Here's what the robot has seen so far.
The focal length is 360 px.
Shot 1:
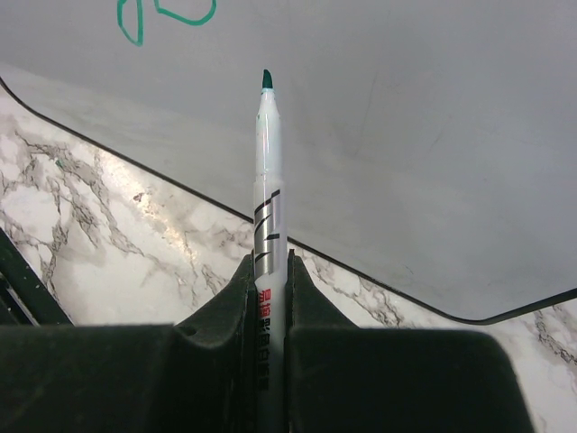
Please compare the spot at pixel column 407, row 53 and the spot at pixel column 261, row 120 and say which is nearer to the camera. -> the spot at pixel column 261, row 120
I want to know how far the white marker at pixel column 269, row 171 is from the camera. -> 4.3 inches
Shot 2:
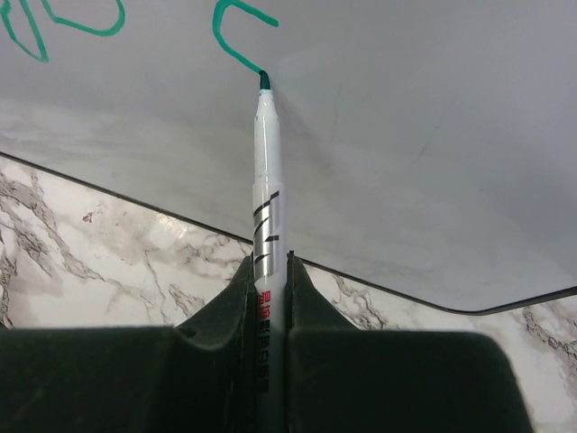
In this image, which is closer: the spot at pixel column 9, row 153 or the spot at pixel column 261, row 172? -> the spot at pixel column 261, row 172
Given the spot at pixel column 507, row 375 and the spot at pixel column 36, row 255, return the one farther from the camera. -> the spot at pixel column 36, row 255
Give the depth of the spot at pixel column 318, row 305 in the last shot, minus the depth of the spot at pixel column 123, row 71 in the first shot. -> -8.2 inches
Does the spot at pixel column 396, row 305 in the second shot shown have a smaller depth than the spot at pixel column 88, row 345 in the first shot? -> no
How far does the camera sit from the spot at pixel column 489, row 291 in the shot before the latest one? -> 10.7 inches
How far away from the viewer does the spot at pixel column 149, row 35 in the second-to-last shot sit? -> 11.9 inches
